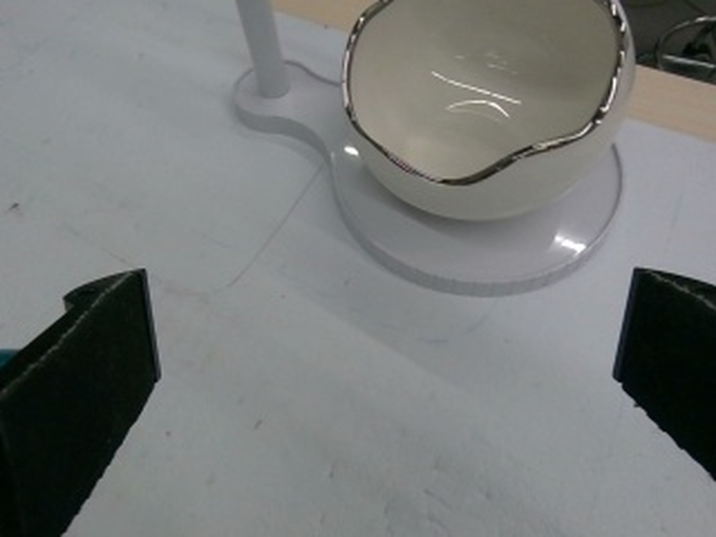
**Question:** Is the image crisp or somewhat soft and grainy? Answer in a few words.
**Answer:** Somewhat soft and grainy.

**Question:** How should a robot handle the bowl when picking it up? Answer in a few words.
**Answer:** Grip gently; it could break.

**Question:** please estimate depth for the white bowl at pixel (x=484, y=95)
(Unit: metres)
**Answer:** From the lens, the white bowl at pixel (x=484, y=95) is about 0.287 m away.

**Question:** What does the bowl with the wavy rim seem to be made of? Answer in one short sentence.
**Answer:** It seems to be made of glazed ceramic.

